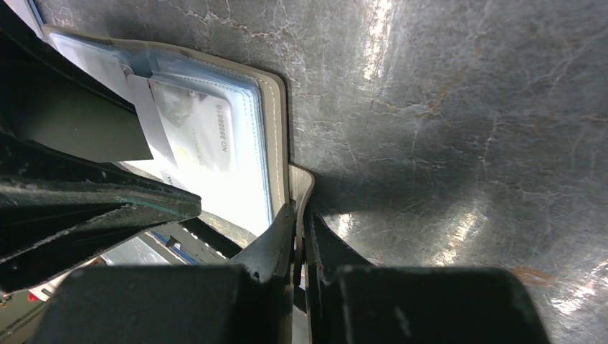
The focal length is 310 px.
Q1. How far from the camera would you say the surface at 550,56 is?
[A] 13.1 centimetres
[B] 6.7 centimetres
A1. [B]

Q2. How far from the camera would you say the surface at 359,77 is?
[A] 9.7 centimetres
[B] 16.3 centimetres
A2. [A]

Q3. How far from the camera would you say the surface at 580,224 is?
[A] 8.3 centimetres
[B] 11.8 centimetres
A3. [A]

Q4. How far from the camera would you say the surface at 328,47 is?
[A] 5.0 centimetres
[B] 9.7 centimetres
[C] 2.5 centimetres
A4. [B]

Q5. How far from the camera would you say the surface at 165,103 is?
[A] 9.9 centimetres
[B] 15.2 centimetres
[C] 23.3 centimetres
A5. [B]

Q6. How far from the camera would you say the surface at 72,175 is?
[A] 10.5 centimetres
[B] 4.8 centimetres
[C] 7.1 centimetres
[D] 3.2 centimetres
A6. [A]

